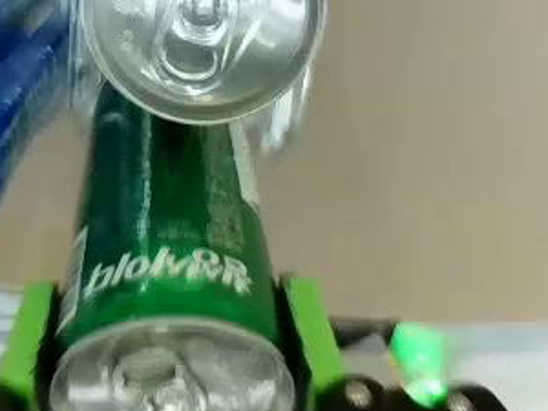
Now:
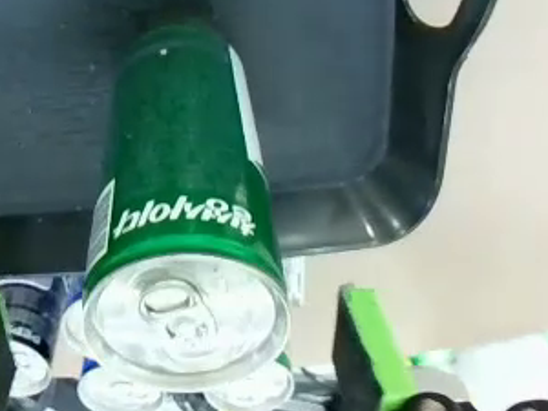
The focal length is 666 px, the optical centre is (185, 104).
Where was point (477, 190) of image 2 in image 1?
out of view
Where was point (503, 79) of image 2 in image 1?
out of view
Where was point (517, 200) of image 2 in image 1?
out of view
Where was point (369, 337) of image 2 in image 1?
on the gripper
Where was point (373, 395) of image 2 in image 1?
on the gripper
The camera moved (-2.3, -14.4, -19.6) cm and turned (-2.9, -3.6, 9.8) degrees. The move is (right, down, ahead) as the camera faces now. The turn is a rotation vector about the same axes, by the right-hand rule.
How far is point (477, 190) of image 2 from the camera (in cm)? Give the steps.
Same point in image 1: out of view, so can't triangulate
Estimated depth: about 46.7 cm
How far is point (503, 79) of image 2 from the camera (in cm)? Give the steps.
Same point in image 1: out of view, so can't triangulate
Estimated depth: about 42.7 cm
